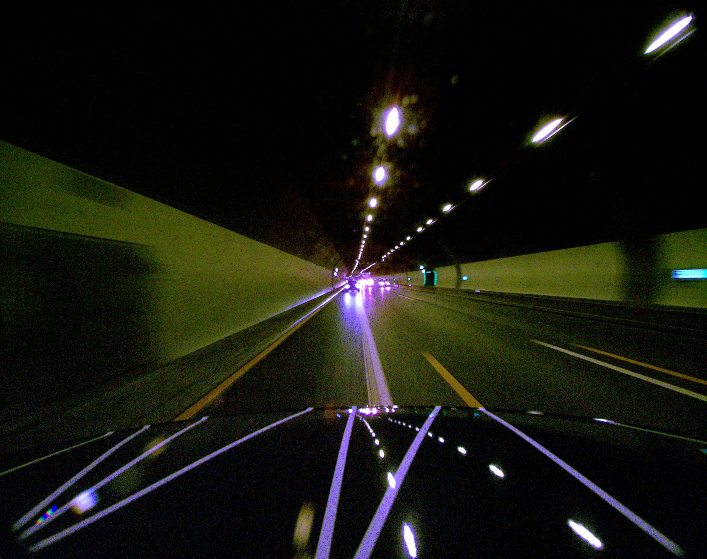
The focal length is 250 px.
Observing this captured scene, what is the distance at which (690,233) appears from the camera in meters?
9.53

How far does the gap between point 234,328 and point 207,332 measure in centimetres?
125

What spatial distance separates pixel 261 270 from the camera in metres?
10.00

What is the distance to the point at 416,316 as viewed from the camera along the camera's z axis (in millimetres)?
9975

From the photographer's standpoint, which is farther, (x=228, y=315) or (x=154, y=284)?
(x=228, y=315)

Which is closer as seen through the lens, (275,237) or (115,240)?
(115,240)

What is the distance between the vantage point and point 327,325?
9.24 metres

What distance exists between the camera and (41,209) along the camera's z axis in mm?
2954

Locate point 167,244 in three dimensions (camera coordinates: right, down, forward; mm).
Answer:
(-3734, -740, 4942)

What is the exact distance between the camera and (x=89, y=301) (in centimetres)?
352

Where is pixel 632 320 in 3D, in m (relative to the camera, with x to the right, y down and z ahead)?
(7.60, 1.05, 6.81)

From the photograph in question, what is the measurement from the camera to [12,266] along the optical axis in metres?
2.73

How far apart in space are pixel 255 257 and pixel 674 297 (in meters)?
16.7

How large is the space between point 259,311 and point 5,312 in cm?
663

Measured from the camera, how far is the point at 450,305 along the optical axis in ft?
43.0

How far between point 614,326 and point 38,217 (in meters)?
12.0

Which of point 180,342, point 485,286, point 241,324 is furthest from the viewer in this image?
point 485,286

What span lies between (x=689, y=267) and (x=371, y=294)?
18424 mm

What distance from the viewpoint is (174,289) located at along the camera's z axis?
204 inches

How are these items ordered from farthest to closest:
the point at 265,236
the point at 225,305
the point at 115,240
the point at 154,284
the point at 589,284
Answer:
the point at 589,284
the point at 265,236
the point at 225,305
the point at 154,284
the point at 115,240

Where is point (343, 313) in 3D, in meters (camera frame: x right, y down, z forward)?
(-0.58, 1.54, 12.34)

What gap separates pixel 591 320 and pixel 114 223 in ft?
39.9
